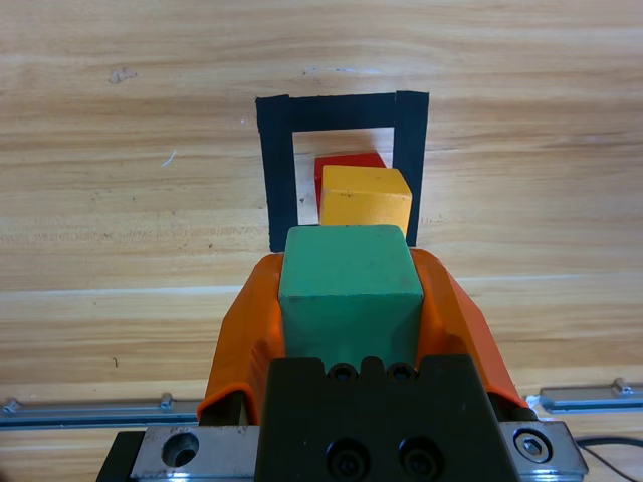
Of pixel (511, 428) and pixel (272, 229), pixel (272, 229) is lower.
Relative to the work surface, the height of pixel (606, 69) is 0 centimetres.
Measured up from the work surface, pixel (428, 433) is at 20 centimetres.
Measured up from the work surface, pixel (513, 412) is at 19 centimetres.
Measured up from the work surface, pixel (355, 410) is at 20 centimetres.
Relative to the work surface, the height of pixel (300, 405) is 20 centimetres.
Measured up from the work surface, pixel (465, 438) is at 20 centimetres.
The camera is 25 centimetres above the work surface.
